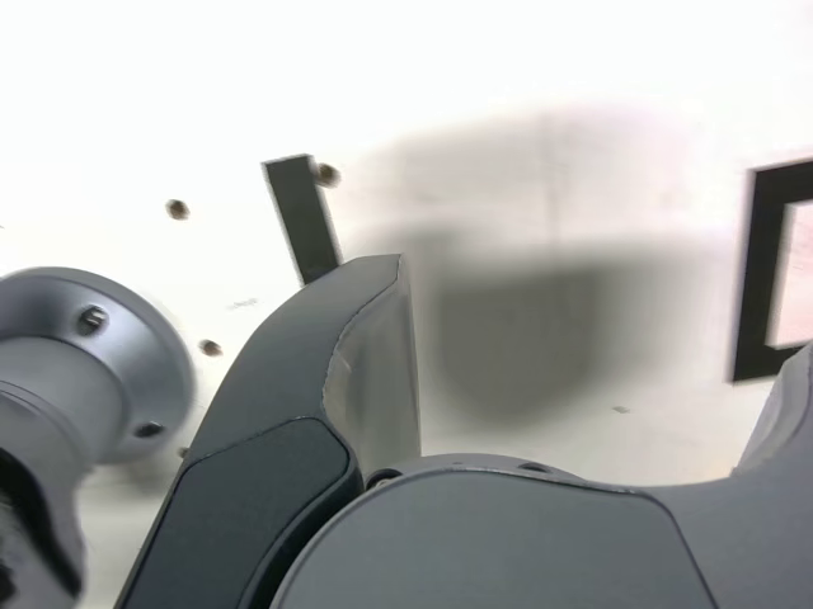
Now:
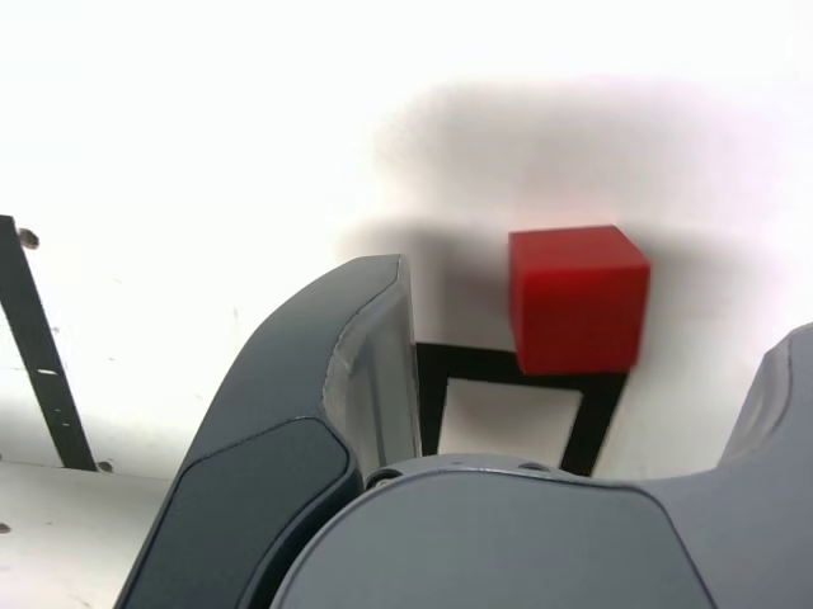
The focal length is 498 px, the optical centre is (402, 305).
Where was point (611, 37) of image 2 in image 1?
out of view
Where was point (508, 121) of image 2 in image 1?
out of view
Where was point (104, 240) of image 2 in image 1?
[409, 150]
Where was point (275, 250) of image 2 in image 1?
[597, 104]
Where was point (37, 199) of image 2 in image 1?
[337, 123]
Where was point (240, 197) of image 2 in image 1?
[560, 49]
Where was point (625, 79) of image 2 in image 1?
out of view
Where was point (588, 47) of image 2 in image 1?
out of view
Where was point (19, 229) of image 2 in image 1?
[317, 165]
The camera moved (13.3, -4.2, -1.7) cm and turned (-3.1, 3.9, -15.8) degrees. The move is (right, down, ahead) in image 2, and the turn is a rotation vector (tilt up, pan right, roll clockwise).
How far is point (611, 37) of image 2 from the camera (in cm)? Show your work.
Match in image 1: out of view, so can't triangulate
Depth by eye ≈ 15.9 cm
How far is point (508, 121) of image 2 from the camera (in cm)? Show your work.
Match in image 1: out of view, so can't triangulate
Depth by eye ≈ 17.4 cm
